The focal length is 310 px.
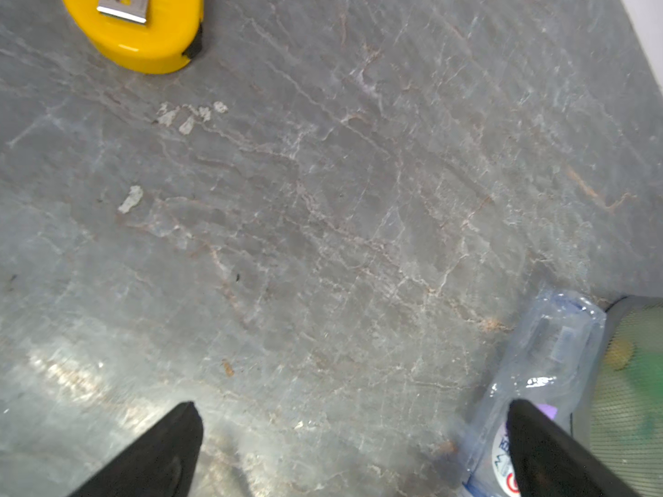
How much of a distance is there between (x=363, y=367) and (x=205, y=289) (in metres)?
0.116

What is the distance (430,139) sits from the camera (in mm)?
236

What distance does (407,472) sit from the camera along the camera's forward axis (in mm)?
233

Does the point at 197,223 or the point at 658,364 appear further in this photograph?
the point at 658,364

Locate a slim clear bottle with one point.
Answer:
[539,355]

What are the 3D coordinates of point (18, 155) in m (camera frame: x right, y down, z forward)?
(-0.148, -0.041, 0.154)

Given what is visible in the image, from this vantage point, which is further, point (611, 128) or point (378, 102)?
point (611, 128)

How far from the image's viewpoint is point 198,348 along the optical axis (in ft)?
0.598

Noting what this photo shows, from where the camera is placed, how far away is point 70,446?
163 millimetres

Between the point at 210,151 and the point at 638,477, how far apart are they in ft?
1.344

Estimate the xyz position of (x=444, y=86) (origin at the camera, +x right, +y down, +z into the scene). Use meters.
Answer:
(0.090, -0.120, 0.239)

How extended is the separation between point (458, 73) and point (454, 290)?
16.4cm

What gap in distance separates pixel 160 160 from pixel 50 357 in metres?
0.106

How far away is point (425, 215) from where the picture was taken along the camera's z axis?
0.773ft

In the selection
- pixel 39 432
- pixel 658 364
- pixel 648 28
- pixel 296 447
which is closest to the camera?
pixel 39 432

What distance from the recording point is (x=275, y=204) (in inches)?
7.72

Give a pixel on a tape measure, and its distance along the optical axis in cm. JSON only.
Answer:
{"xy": [133, 21], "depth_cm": 14.9}

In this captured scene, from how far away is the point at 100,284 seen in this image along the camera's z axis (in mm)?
166

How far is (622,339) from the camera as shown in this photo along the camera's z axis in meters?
0.291
